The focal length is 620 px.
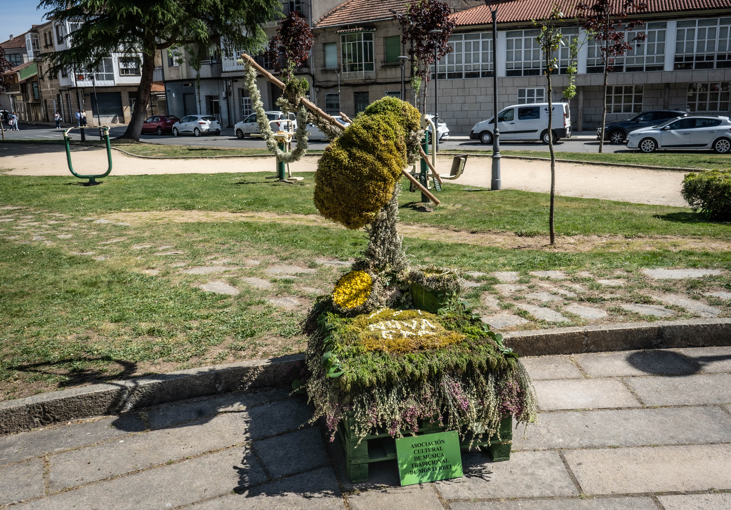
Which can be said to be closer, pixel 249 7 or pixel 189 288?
pixel 189 288

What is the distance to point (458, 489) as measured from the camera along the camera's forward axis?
3.41 meters

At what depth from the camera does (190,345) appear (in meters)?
5.02

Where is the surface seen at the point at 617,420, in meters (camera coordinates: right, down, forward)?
(1.66, 1.09, 4.09)

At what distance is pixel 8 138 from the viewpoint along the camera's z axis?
131 feet

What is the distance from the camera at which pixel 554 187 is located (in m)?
13.1

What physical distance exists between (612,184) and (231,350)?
478 inches

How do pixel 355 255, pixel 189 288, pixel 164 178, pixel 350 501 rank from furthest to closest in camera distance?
1. pixel 164 178
2. pixel 355 255
3. pixel 189 288
4. pixel 350 501

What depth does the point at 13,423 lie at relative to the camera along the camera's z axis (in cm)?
405

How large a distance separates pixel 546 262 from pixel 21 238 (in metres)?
7.59

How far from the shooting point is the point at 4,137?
38781 millimetres

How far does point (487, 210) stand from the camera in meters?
11.5

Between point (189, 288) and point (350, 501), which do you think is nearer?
point (350, 501)

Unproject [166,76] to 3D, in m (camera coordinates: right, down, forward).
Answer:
(-16.92, -15.22, 52.88)

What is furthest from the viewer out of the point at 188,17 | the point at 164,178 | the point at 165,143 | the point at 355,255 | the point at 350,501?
the point at 165,143

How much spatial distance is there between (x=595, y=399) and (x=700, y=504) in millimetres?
1234

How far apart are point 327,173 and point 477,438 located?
1873 millimetres

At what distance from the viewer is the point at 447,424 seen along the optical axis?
3.60 m

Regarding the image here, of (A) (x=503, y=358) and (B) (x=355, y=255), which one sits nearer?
(A) (x=503, y=358)

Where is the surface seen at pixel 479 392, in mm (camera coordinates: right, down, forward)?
(652, 792, 3566)

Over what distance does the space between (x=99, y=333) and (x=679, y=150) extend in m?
22.8

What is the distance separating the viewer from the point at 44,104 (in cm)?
6831

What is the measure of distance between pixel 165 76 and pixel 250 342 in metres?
52.9
